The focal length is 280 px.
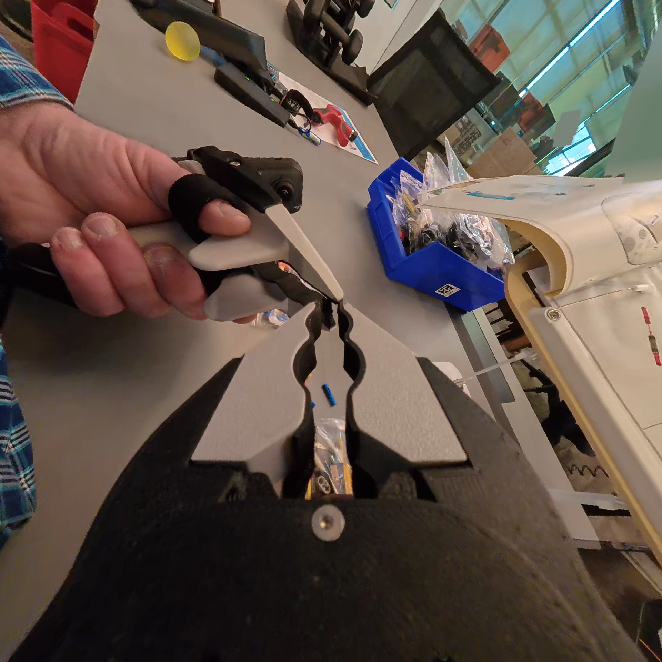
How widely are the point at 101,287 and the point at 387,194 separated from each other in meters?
0.509

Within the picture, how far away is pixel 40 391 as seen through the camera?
0.542ft

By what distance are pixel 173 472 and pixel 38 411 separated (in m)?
0.169

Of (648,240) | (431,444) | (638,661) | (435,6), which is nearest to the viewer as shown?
(638,661)

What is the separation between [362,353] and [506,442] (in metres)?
0.047

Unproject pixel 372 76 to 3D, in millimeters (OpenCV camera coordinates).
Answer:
(168, -1035, 1131)

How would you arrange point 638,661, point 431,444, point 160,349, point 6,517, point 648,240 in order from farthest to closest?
point 648,240
point 160,349
point 6,517
point 431,444
point 638,661

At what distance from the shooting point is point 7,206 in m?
0.140

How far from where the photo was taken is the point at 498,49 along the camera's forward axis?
4.011 meters

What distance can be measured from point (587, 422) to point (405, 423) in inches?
10.73

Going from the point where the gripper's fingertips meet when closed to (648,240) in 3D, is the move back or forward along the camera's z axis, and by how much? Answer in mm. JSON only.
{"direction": "forward", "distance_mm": 89}

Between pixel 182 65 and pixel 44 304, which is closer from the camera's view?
pixel 44 304

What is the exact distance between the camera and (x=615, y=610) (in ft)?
1.103

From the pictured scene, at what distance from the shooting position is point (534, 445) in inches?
19.85

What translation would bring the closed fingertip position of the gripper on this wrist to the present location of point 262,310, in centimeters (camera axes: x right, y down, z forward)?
(-4.2, 0.2, 1.7)

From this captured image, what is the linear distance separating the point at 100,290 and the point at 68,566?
5.61 inches

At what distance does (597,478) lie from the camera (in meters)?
2.412

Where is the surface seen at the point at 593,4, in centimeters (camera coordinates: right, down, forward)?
(375.8, -466.6, 397.6)

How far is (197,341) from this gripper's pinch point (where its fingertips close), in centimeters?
14.1

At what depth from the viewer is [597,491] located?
2259 millimetres

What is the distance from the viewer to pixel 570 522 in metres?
0.456

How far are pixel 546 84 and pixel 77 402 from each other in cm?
702.0

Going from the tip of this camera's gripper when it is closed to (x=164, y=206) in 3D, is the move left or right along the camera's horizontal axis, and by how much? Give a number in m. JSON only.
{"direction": "left", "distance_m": 0.093}

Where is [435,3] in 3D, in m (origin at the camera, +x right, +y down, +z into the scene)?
(1.356, -4.228, 3.587)

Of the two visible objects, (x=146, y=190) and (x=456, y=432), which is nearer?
(x=456, y=432)

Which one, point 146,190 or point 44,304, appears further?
point 44,304

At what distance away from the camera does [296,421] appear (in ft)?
0.237
